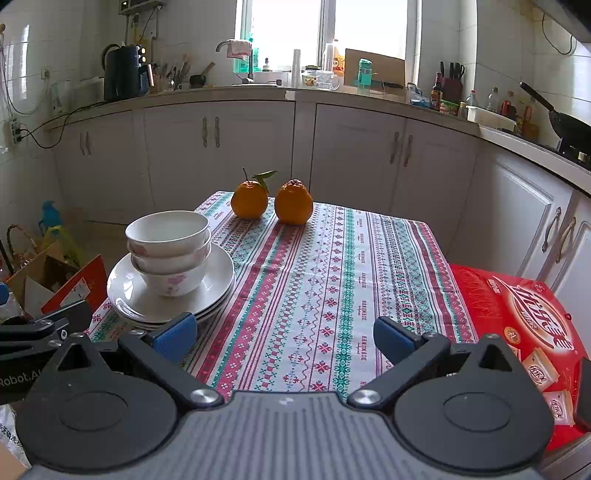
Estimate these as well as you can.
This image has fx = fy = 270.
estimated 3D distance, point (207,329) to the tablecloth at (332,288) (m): 0.19
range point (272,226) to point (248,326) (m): 0.27
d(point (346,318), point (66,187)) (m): 1.91
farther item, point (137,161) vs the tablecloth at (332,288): point (137,161)
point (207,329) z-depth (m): 0.33
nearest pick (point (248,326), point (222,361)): point (222,361)
